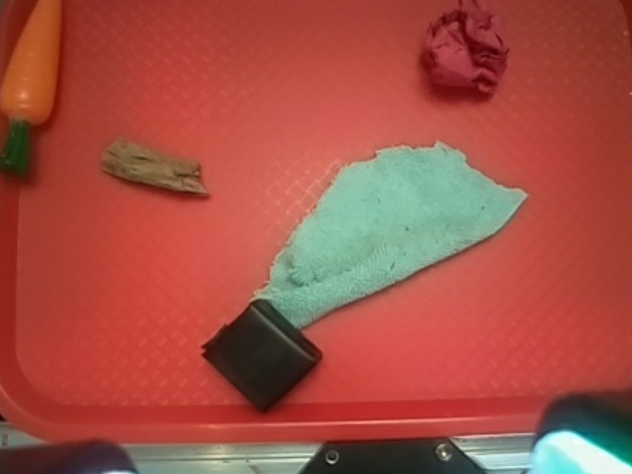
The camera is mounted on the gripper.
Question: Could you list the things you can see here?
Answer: Toy carrot, piece of wood, crumpled red item, teal cloth, black folded item, red tray

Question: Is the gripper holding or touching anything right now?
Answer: No, the gripper doesn't appear to be holding anything.

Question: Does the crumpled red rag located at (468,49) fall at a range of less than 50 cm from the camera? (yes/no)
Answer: Yes.

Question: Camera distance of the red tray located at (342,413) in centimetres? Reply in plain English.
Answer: Somewhere near 27.3 cm.

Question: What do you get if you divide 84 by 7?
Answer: Dividing 84 by 7 gives 12.

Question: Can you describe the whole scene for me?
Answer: A shallow tray with a textured surface is seen from above, with several unrelated objects spread across it. A cloth lies near the middle with a dark folded object at its lower end, while smaller items sit toward the upper left and upper right. Blurry dark shapes show at the bottom corners, by a metallic strip below the tray.

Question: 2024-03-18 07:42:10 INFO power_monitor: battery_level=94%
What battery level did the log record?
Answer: 94%

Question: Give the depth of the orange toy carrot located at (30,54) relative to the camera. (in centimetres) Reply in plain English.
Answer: The camera is 31.2 cm from the orange toy carrot located at (30,54).

